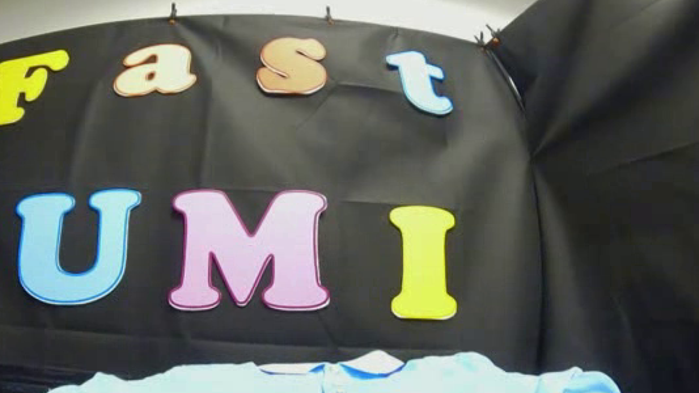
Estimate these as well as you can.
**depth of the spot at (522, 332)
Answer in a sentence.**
It's roughly 95.6 centimeters from the lens.

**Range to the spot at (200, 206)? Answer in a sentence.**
It's about 95.3 centimeters away.

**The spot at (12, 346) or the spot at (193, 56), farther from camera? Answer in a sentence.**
The spot at (193, 56) is deeper.

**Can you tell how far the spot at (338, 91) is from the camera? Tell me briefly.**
About 117.3 centimeters from the camera.

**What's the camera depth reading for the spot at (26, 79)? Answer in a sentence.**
Its depth is about 101.5 centimeters.

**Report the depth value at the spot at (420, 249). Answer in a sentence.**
It's about 100.9 centimeters away.

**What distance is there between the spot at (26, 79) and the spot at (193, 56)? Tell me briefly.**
Estimated: 52.4 centimeters.

